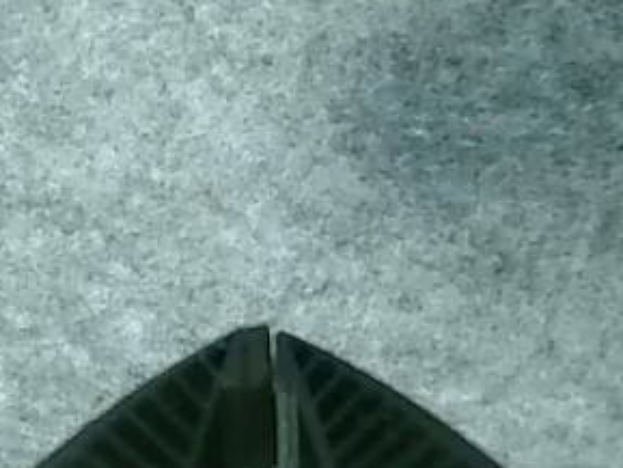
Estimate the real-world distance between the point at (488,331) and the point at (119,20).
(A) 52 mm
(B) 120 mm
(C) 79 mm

C

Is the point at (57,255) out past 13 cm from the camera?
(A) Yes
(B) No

A

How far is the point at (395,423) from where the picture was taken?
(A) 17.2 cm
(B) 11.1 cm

B

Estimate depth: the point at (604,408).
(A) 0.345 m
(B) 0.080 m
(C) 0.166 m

C

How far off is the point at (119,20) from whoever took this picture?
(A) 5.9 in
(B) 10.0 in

A

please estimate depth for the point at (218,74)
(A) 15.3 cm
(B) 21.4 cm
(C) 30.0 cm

A

